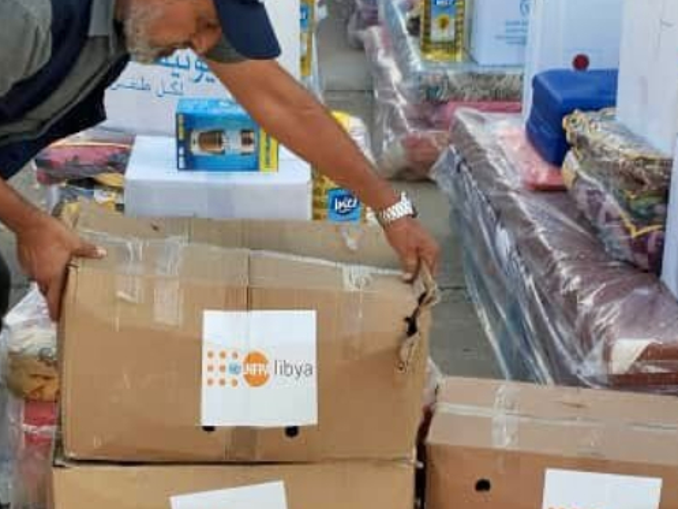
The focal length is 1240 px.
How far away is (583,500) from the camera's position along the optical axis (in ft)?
5.77

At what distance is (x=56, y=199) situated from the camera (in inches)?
92.0

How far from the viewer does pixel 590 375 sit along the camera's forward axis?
207cm

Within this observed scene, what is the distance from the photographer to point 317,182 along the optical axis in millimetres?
2179

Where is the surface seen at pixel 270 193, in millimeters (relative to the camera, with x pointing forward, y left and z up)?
(2009, 111, 100)

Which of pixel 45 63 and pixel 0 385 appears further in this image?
pixel 0 385

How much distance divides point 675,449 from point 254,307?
0.64 m

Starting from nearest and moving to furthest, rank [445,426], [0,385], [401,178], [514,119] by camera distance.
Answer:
1. [445,426]
2. [0,385]
3. [514,119]
4. [401,178]

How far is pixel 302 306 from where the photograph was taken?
1.60m

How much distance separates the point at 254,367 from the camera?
1604 mm

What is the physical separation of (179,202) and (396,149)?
185 centimetres

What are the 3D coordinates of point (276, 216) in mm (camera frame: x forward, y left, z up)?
(2030, 103, 63)

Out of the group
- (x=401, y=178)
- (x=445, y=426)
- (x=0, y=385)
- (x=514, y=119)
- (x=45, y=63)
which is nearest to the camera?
(x=45, y=63)

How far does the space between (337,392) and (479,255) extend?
133 cm

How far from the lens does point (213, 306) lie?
1.59m

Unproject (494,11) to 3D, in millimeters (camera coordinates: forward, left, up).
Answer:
(3641, -457, 714)

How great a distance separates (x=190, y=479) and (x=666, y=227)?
97 centimetres

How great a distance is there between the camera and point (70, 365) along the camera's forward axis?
62.6 inches

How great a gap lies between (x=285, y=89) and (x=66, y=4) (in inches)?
14.2

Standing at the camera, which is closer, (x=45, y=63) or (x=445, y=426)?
(x=45, y=63)

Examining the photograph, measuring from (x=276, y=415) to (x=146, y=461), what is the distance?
197 mm

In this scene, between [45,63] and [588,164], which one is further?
[588,164]

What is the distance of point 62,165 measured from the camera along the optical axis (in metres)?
2.44
